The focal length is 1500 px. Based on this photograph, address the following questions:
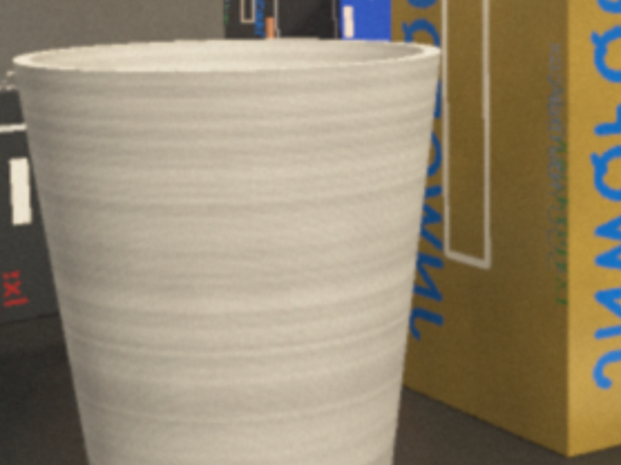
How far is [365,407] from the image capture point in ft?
0.939

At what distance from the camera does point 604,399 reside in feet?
1.109

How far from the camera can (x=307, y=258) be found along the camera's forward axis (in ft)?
0.880

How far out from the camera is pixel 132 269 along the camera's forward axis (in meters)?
0.270

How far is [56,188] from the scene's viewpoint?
0.277 metres

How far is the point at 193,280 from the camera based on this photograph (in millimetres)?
267

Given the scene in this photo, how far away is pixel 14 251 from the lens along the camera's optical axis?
471mm

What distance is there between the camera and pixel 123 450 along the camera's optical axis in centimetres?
28.5

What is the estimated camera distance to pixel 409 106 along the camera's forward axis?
0.903 ft

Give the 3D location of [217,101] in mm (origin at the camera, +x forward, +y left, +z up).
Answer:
(256, 16, 22)

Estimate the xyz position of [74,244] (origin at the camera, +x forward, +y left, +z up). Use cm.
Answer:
(27.8, 4.3, -0.2)
